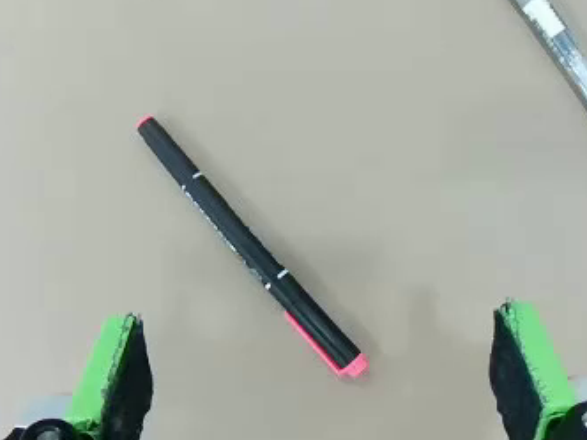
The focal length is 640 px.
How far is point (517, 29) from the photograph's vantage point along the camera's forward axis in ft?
0.78

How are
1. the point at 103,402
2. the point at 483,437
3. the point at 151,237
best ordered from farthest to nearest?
1. the point at 151,237
2. the point at 483,437
3. the point at 103,402

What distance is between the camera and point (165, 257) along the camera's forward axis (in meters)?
0.26

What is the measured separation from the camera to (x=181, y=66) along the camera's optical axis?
0.26 m

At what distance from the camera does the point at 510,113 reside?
0.24m

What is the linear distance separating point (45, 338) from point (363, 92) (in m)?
0.17

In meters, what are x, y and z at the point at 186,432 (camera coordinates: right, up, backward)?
(-0.045, -0.090, -0.258)

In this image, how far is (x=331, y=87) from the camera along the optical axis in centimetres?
25.0

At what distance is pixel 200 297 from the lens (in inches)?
10.12

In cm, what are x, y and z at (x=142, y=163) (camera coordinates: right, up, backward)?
(-6.3, 2.3, -26.2)

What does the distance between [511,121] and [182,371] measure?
0.546 feet

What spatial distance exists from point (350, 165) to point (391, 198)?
0.02 m

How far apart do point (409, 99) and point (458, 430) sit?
0.13 m

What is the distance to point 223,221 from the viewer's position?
0.25 metres

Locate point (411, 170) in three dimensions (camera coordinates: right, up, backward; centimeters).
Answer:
(4.5, 1.9, -24.5)

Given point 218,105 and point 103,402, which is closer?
point 103,402

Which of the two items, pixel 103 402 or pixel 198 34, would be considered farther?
pixel 198 34

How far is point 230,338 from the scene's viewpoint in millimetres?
255

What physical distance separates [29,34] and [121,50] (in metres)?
0.05

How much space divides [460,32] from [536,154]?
5.7 cm

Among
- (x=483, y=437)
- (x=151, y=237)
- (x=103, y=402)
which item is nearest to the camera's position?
(x=103, y=402)

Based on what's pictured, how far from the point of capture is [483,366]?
240 millimetres

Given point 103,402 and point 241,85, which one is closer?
point 103,402
